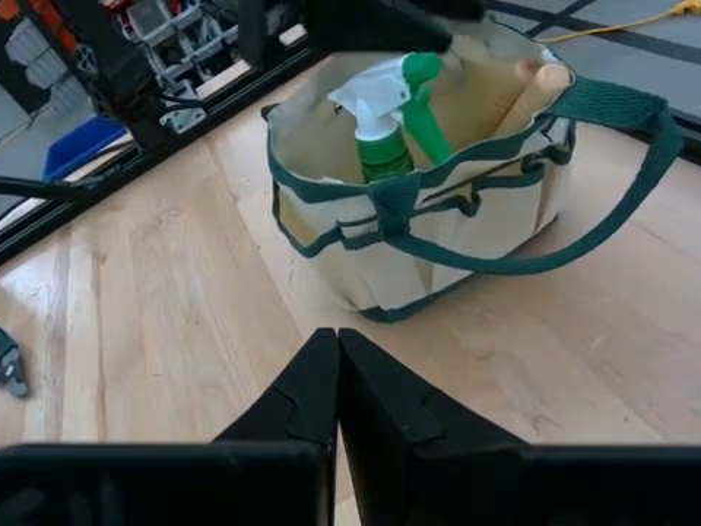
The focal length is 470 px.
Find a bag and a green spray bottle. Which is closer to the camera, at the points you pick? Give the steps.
Bag: pixel (399, 234), depth: about 24.4 cm
Green spray bottle: pixel (383, 95), depth: about 27.3 cm
Compare the depths: 24.4 < 27.3
Closer to the camera: bag
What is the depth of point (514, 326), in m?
0.310
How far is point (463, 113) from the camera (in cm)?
32.6
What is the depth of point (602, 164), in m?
0.361
